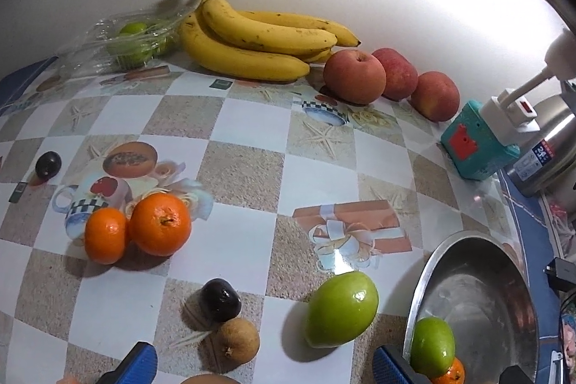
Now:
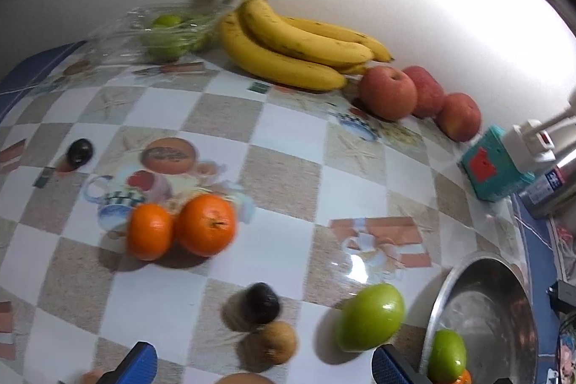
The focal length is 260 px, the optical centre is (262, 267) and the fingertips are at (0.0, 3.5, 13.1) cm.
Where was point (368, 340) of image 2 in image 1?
[336, 333]
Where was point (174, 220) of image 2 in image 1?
[128, 222]
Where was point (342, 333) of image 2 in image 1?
[309, 327]
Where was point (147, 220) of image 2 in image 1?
[102, 224]
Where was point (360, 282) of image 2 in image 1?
[330, 272]
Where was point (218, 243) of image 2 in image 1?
[171, 241]
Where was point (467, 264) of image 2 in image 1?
[451, 244]
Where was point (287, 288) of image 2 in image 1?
[249, 283]
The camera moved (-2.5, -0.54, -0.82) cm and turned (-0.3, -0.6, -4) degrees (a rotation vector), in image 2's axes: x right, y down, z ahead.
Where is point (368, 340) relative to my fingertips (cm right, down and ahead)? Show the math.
Match in image 1: (336, 333)
Lens distortion: too large to triangulate
Depth by eye ≈ 15.0 cm
Right of the camera ≈ 6.7 cm
Down from the camera ≈ 4.6 cm
Offset = (right, down, depth) − fingertips = (6.7, 4.6, 15.0) − (0.0, 3.5, 13.1) = (6.7, 1.1, 1.9) cm
Would the fingertips close on that exact spot? no
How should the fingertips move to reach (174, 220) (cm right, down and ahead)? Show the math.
Match in image 1: (128, 222)
Lens distortion: too large to triangulate
Depth by eye ≈ 15.3 cm
Right of the camera ≈ -5.4 cm
Down from the camera ≈ -2.9 cm
Offset = (right, down, depth) − fingertips = (-5.4, -2.9, 15.3) − (0.0, 3.5, 13.1) = (-5.4, -6.4, 2.2) cm
Would the fingertips close on that exact spot? no
